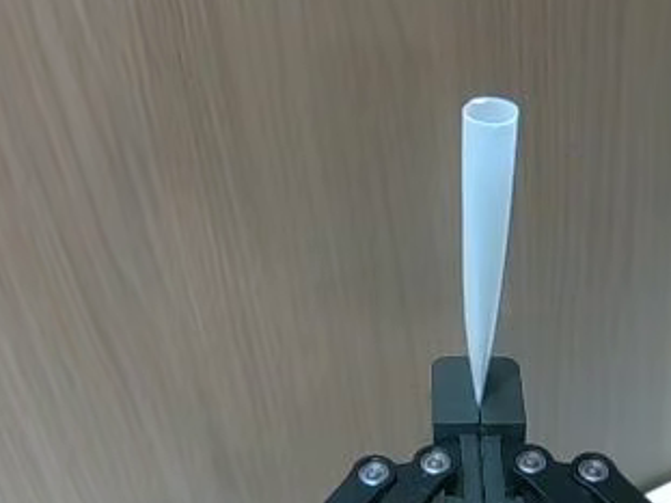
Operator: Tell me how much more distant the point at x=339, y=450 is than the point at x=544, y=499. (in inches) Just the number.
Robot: 9.4
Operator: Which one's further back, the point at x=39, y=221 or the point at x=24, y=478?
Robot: point at x=24, y=478
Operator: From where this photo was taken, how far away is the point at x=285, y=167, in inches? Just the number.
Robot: 12.4
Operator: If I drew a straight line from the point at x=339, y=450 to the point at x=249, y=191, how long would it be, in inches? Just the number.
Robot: 5.5
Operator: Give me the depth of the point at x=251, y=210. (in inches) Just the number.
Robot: 12.5
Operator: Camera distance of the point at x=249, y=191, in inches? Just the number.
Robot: 12.3
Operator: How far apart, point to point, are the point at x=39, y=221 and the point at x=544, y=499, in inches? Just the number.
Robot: 8.0
